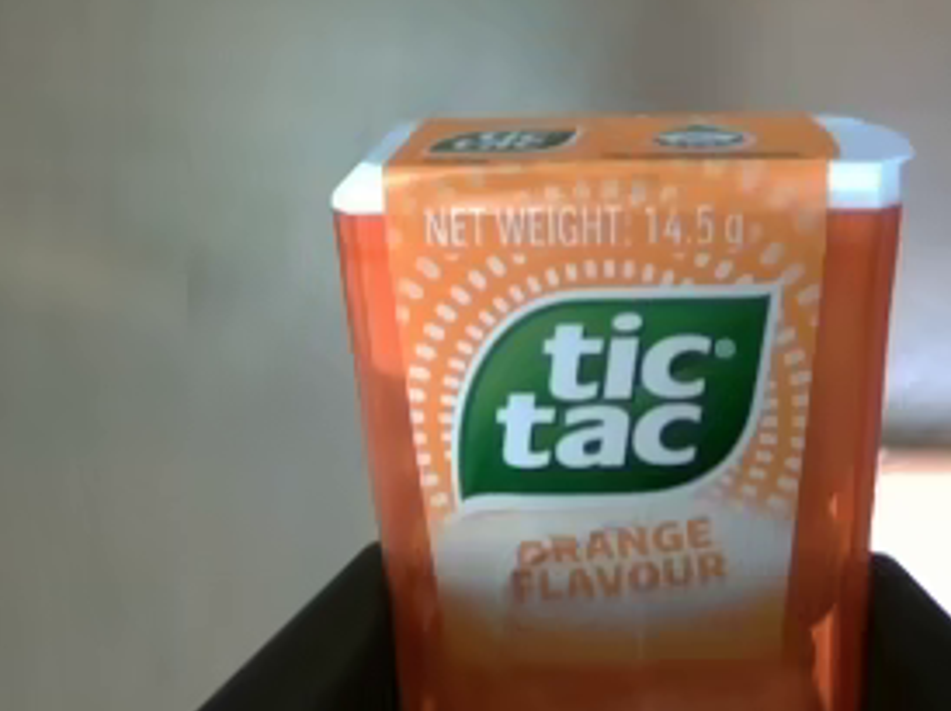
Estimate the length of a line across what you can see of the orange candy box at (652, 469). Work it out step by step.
Actual size ≈ 3.4 cm
Endpoints: (373, 469), (872, 469)
Apparent size = 872 − 373 = 499 px
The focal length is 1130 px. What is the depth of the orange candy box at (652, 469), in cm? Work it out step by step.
Distance = focal length × actual size / apparent size = 1130 × 3.4 / 499 = 7.7 cm
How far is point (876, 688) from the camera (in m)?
0.07
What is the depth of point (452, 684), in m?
0.08
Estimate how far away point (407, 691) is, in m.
0.08
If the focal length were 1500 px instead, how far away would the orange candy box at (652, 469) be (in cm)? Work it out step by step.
Distance = focal length × actual size / apparent size = 1500 × 3.4 / 499 = 10.2 cm
